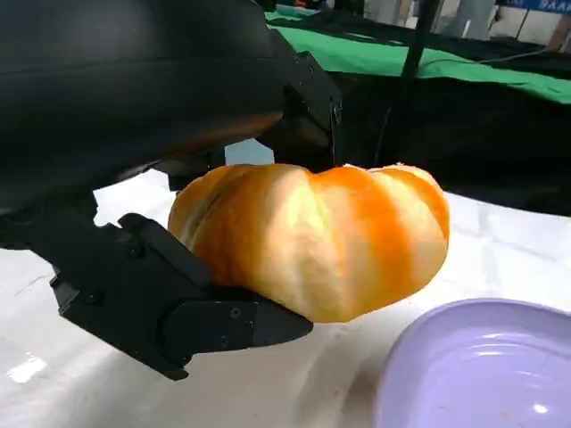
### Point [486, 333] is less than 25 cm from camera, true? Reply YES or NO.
YES

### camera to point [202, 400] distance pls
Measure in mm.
approx. 161 mm

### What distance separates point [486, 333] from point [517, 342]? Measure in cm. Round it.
approx. 2 cm

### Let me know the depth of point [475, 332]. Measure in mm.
approx. 201 mm

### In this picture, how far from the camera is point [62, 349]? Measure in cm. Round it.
approx. 17 cm

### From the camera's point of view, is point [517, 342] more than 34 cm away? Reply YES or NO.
NO

